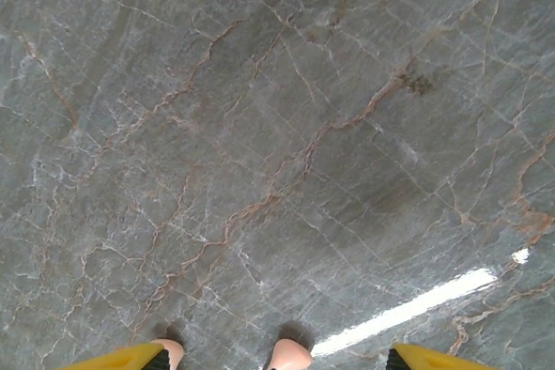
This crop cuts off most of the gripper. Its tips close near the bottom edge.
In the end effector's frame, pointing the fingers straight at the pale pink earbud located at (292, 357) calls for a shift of 0.6 centimeters to the right and 4.3 centimeters down.
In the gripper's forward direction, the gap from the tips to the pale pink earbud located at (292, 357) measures 4.3 centimeters.
